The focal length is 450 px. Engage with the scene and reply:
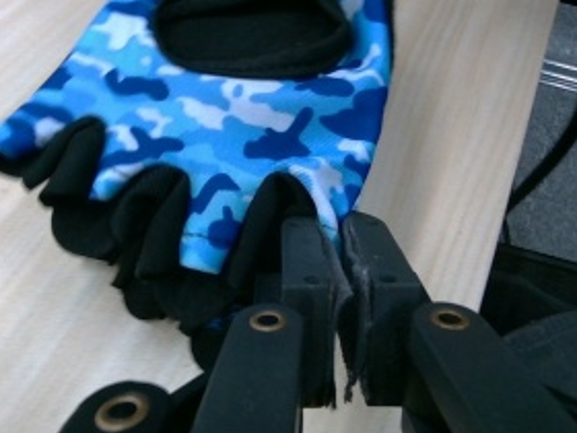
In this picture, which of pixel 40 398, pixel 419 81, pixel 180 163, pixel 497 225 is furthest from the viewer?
pixel 419 81

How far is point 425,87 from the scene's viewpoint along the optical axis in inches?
7.24

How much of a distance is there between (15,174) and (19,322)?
6.7 centimetres

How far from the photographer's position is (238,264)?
8.6 cm

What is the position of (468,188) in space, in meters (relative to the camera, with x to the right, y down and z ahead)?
(0.064, -0.010, 0.159)

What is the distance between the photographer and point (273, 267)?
0.295ft

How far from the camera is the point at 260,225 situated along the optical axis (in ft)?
0.280

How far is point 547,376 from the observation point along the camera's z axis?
0.633 feet

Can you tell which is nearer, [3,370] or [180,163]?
[180,163]

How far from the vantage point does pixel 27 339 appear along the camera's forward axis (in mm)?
135

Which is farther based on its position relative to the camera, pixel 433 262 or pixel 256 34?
pixel 433 262

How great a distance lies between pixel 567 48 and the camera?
1.062m

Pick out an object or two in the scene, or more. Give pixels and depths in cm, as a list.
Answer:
- glove (238, 124): 9.0 cm

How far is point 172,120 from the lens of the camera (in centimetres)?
9.3

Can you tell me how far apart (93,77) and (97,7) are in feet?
0.474

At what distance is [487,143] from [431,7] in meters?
0.083

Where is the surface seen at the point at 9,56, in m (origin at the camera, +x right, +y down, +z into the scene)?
(-0.123, -0.070, 0.198)
